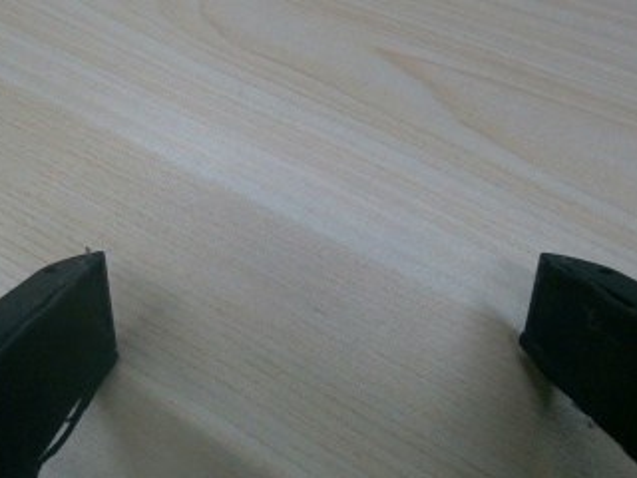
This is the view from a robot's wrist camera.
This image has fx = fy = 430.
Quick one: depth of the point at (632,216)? 122 millimetres
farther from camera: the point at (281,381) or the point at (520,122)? The point at (520,122)
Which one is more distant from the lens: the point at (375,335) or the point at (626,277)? The point at (375,335)
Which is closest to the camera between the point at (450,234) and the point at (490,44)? The point at (450,234)
